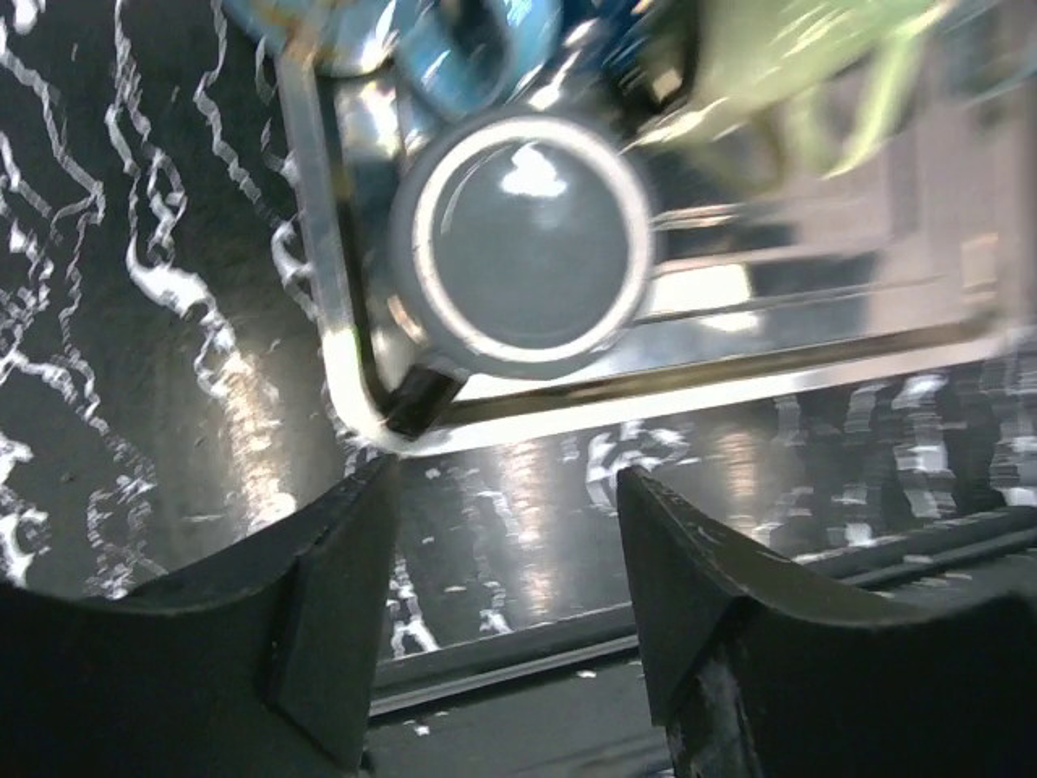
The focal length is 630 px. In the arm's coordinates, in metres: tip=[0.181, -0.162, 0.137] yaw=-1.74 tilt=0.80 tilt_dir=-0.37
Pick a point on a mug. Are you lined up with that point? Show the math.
Mug: at (768, 55)
Going straight down, the gripper lands at: (455, 415)
Gap right in the image: about 0.115 m
Gap up in the image: about 0.144 m
Image right, in the arm's axes = (cos(yaw), sin(yaw)) = (cos(-1.74), sin(-1.74)) = (-0.168, -0.986)
Image up, in the arm's axes = (-sin(yaw), cos(yaw)) = (0.986, -0.168)
Move = gap right * image right + gap up * image up = 0.115 * (-0.168, -0.986) + 0.144 * (0.986, -0.168) = (0.123, -0.138) m
New position = tip + move = (0.181, -0.162) + (0.123, -0.138) = (0.304, -0.300) m
Length of the move = sqrt(0.123^2 + (-0.138)^2) = 0.185 m
Lined up (within 0.02 m)? 0.185 >= 0.02, so no
